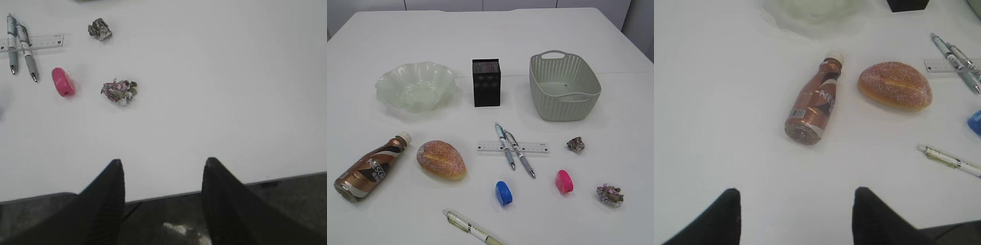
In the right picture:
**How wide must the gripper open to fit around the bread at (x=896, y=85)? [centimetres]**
6.8 cm.

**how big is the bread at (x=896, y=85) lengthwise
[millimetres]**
114 mm.

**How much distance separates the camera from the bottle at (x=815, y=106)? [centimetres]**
41.7 cm.

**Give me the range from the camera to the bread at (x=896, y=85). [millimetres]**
442 mm.

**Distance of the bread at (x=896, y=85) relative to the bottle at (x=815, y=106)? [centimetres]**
13.1 cm.

